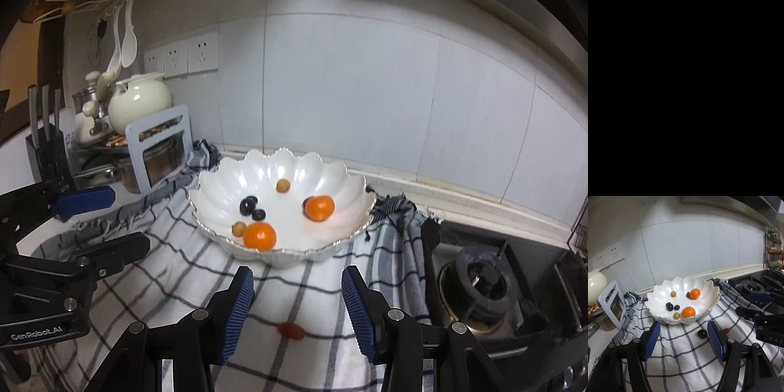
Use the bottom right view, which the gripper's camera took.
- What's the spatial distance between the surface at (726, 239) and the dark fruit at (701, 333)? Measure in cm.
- Roughly 54.0 cm.
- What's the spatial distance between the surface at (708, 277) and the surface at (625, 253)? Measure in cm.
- Roughly 46.8 cm.
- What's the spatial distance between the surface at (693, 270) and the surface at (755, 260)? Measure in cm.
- Roughly 64.7 cm.
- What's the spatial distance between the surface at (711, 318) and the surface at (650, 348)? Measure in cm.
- Roughly 26.6 cm.
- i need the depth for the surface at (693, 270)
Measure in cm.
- The surface at (693, 270) sits about 50.2 cm away.
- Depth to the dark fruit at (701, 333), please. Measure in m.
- It's about 0.239 m away.
